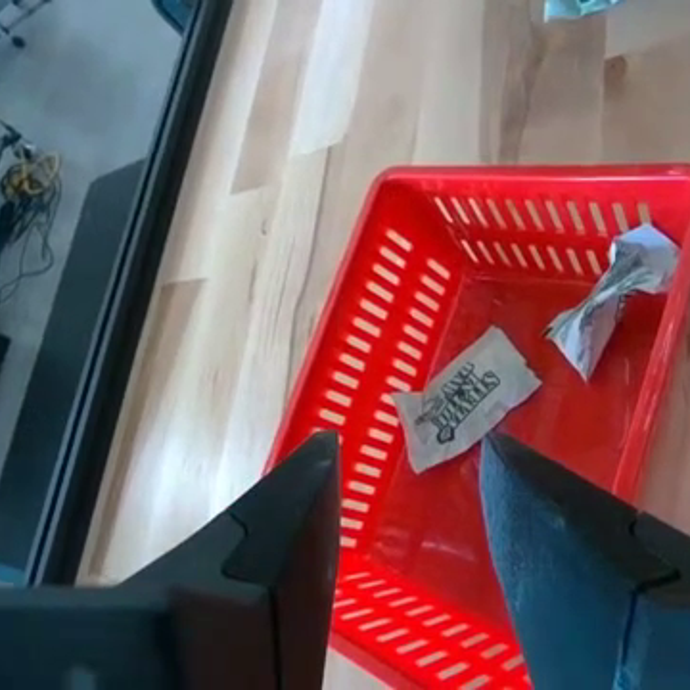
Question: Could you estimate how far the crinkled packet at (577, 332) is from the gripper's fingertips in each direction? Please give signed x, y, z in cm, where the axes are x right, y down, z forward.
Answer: [6.2, -2.5, 9.1]

